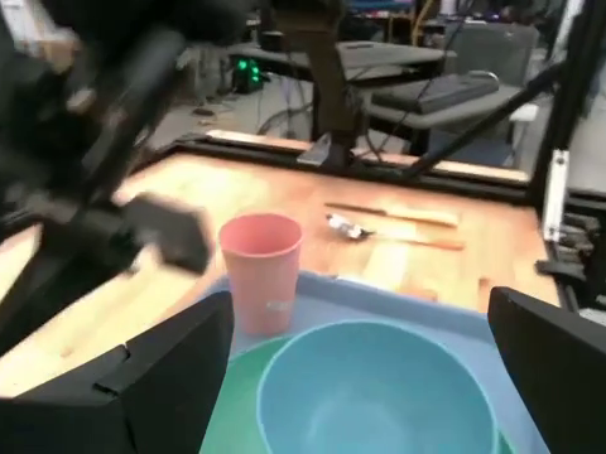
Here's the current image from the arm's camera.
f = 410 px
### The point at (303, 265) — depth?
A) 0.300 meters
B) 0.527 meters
B

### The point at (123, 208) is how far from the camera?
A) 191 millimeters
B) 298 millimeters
A

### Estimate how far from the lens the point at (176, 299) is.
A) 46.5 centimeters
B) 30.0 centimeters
A

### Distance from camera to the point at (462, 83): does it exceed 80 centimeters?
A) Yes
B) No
A

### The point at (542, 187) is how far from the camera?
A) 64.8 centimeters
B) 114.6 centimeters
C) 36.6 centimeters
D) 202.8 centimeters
A

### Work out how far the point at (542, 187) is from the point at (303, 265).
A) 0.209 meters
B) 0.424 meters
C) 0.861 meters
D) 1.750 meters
B

